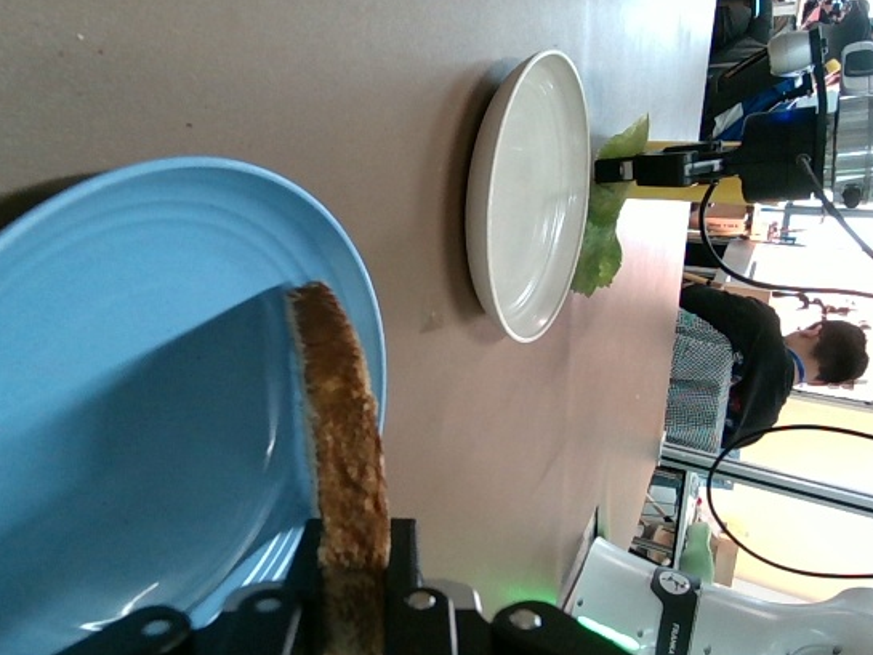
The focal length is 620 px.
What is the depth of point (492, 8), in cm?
38.9
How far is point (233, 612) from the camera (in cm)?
11.5
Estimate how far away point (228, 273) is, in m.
0.23
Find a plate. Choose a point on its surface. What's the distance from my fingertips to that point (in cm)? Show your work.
Where the fingertips would meet: pixel (363, 555), depth: about 16.4 cm
Plate: pixel (527, 202), depth: about 47.7 cm
Ahead = object depth - fingertip depth = 47.7 - 16.4 = 31.3 cm
Right of the fingertips: about 10.7 cm
Down from the fingertips: about -15.3 cm
Distance = sqrt(ahead^2 + right^2 + down^2) = sqrt(31.3^2 + 10.7^2 + (-15.3)^2) = 36.4 cm
